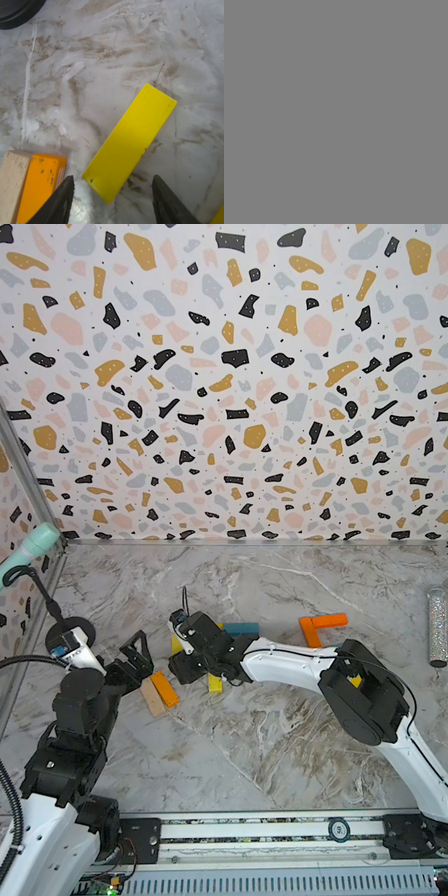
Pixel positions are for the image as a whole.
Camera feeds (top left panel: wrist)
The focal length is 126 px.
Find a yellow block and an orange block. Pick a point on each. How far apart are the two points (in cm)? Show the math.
Yellow block: at (130, 139), depth ~ 9.9 cm
Orange block: at (42, 180), depth ~ 10.6 cm
Difference across the image ~ 8.1 cm
Depth difference = 10.6 - 9.9 = 0.7 cm
Straight-line distance = sqrt(difference across the image**2 + depth difference**2) = sqrt(8.1**2 + 0.7**2) = 8.1 cm
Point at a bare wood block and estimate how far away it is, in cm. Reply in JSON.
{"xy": [7, 184], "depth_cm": 11.2}
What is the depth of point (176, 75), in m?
0.117
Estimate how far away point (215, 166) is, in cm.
9.5
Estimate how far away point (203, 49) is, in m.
0.118
